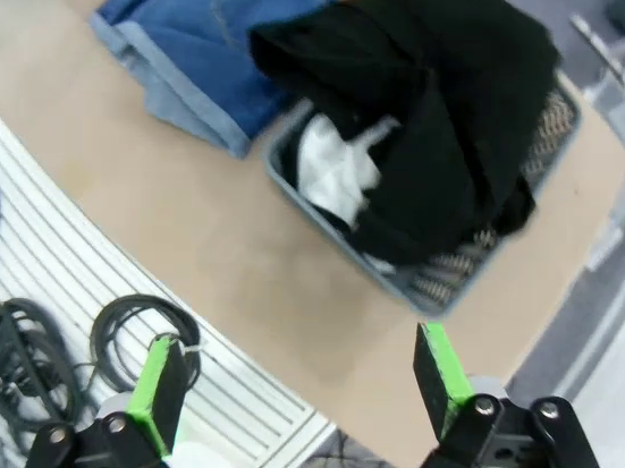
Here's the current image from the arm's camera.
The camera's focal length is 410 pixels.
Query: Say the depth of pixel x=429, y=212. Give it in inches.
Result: It's 12.4 inches away.
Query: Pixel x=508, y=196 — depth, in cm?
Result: I'd estimate 33.9 centimeters.
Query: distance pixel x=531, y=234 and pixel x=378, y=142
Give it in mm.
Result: Somewhere around 271 millimeters.
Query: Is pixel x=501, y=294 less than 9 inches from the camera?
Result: No
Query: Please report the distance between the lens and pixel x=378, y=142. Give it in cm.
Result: That's 39.1 centimeters.
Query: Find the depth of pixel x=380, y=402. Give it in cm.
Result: Pixel x=380, y=402 sits about 47.9 centimeters away.
